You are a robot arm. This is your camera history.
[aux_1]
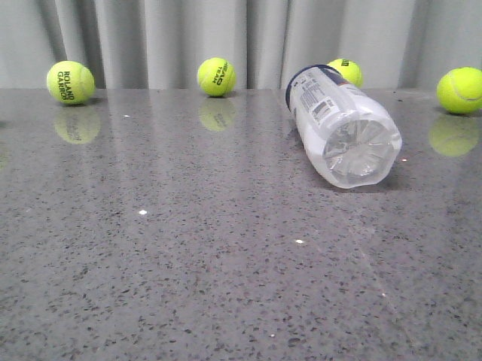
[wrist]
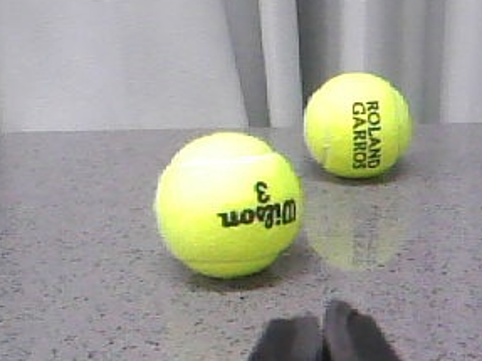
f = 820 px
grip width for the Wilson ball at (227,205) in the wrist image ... 69 mm
